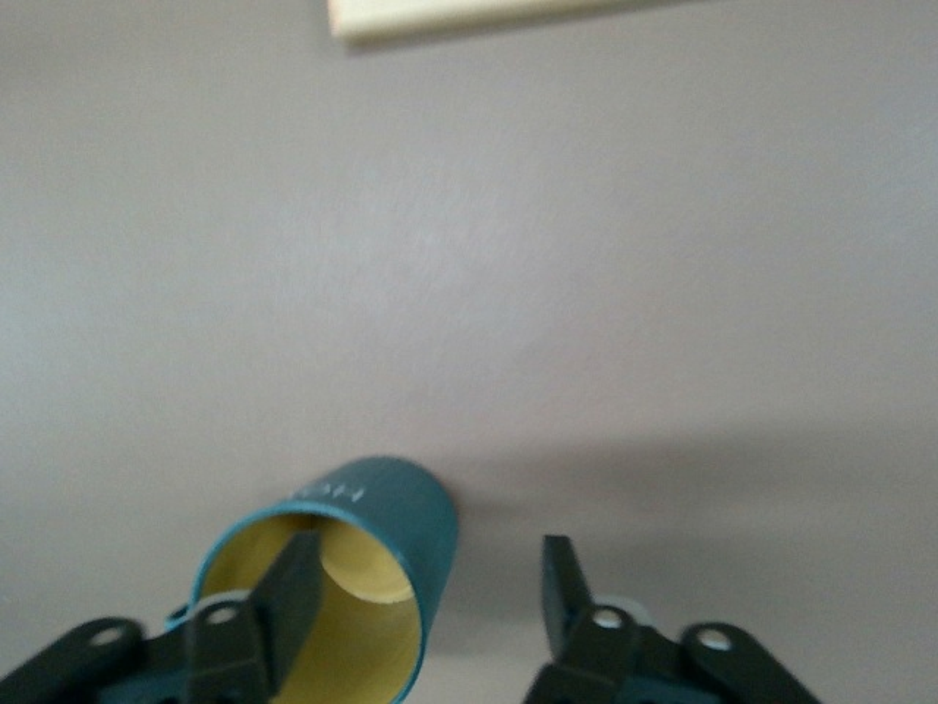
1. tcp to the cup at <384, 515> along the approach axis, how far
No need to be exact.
5 cm
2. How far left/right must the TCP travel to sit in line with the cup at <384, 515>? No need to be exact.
2 cm to the left
